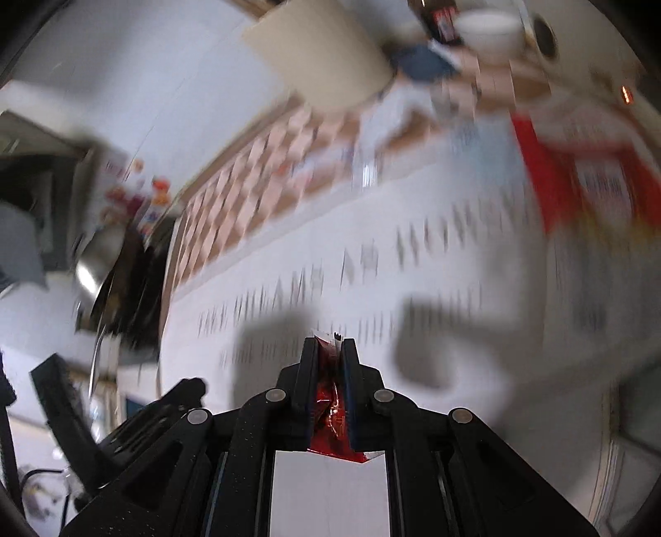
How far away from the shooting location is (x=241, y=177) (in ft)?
1.498

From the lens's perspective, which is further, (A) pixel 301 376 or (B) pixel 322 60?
(B) pixel 322 60

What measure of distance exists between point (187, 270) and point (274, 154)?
289mm

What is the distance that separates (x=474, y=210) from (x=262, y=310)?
0.235 meters

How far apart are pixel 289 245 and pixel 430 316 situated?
0.178m

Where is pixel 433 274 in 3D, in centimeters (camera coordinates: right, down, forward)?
(7.8, -0.4, 17.9)

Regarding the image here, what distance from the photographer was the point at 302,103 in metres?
0.414

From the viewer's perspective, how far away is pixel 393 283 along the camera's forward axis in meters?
0.198

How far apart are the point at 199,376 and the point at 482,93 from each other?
0.524 m

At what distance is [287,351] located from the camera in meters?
0.240

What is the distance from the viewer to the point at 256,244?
33.3 centimetres

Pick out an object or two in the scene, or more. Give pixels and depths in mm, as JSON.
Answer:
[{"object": "packet", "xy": [329, 397], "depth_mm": 108}]

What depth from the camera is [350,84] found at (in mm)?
281

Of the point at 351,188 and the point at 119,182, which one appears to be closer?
the point at 351,188

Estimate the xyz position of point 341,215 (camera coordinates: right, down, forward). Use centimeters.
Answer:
(1.2, -6.5, 25.6)

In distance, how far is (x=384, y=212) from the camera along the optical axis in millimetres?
224

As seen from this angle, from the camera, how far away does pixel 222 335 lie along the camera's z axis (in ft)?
1.037

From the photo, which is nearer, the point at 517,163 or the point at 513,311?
the point at 513,311
